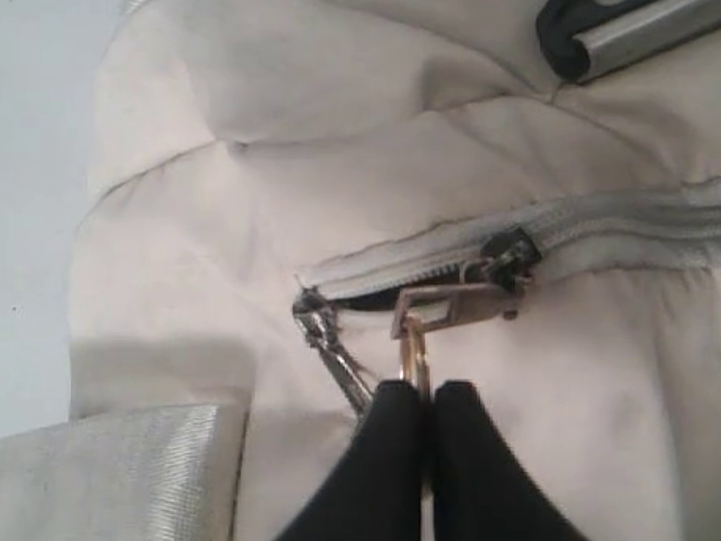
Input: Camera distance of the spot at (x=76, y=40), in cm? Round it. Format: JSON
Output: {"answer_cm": 53}
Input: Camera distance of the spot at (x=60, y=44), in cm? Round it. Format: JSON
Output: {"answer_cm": 53}
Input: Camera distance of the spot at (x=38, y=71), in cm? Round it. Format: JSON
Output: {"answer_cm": 53}
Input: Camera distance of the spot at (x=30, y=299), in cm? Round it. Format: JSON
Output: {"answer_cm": 41}
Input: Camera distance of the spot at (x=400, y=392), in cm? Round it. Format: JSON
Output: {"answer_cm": 11}
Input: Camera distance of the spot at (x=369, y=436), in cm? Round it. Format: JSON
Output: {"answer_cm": 10}
